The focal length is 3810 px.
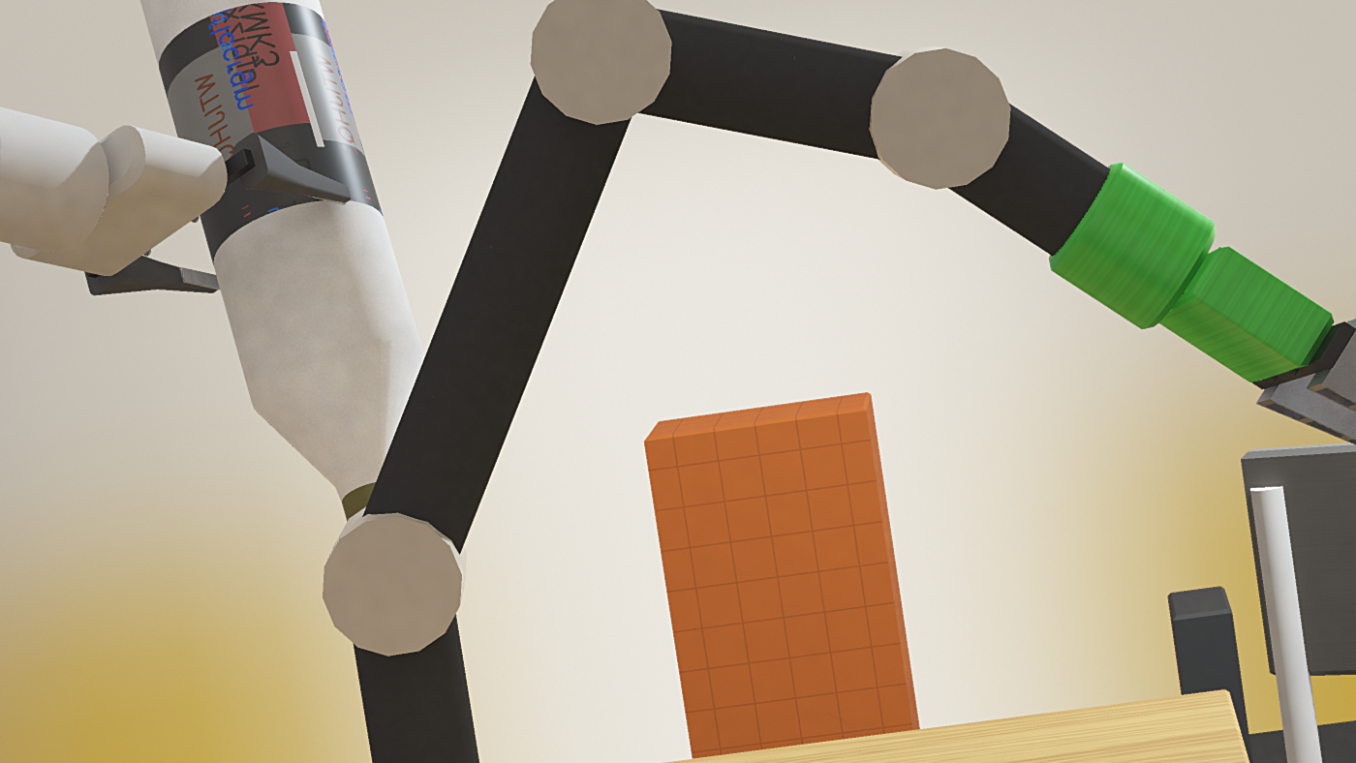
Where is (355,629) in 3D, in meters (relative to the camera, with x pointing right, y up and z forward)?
(-0.126, -0.097, 1.494)

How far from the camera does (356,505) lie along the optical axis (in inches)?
72.23

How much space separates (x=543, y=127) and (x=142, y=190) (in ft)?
1.122

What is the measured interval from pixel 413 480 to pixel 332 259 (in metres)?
0.373

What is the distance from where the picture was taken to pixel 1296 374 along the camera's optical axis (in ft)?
4.970

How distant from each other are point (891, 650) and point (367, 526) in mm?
3179

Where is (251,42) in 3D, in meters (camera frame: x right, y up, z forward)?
(-0.213, 0.169, 1.897)

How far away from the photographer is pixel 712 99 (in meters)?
1.491

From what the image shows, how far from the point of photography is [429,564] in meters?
1.492

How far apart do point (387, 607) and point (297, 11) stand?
1.681 ft

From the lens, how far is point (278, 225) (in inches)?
73.19

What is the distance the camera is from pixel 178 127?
6.282ft

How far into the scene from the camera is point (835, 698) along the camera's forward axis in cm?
464.7

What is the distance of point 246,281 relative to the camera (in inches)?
73.23

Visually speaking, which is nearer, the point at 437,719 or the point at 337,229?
the point at 437,719

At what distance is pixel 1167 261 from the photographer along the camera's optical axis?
1497 millimetres

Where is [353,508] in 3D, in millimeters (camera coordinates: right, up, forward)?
(-157, -61, 1836)

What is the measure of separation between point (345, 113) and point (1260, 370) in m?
0.567

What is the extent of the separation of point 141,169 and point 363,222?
0.151m
